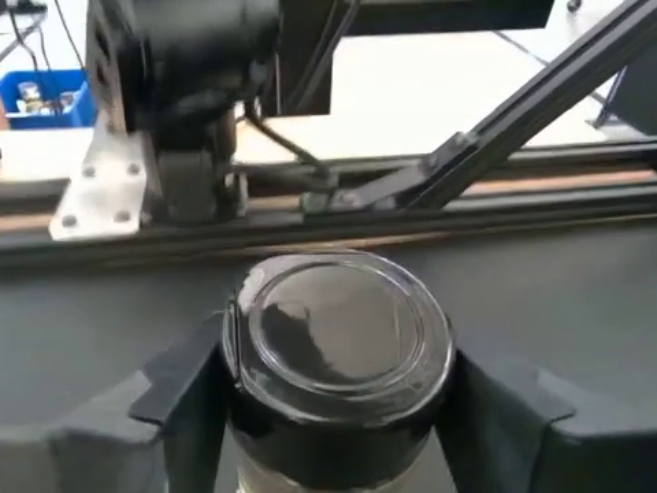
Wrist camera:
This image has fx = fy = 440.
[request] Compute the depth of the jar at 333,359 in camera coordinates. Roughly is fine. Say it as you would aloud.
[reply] seventy-nine millimetres
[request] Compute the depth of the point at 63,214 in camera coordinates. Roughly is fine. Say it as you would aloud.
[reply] two hundred forty-five millimetres
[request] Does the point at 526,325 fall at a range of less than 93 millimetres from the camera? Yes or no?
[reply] no
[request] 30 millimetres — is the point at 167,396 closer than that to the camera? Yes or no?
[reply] no
